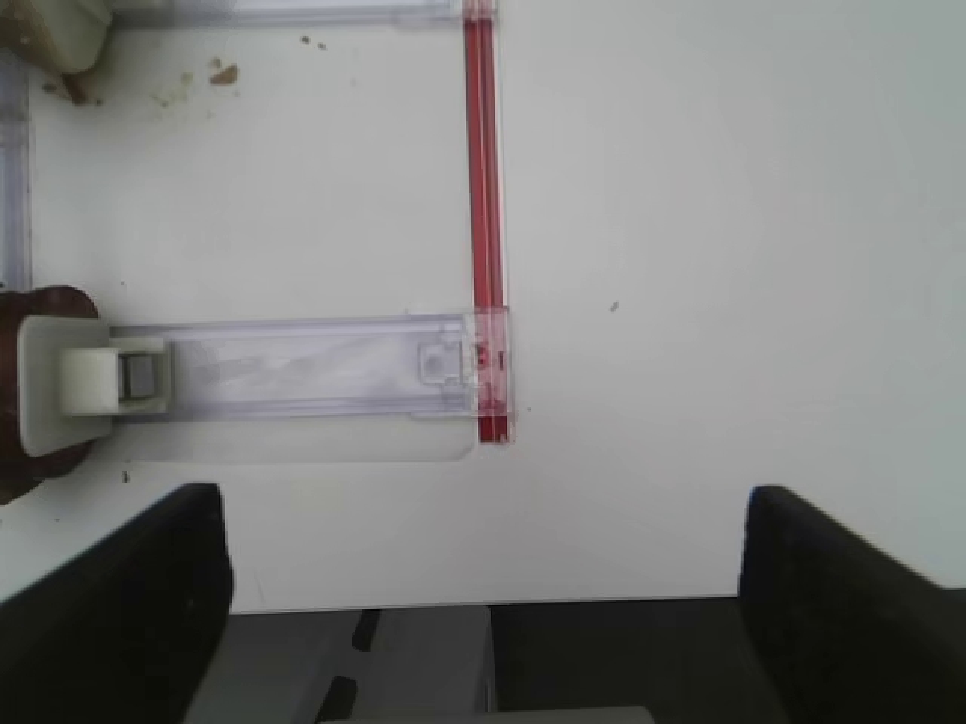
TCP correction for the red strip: Left: 0.1 cm, up: 6.7 cm.
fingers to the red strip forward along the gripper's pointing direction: 17.8 cm.
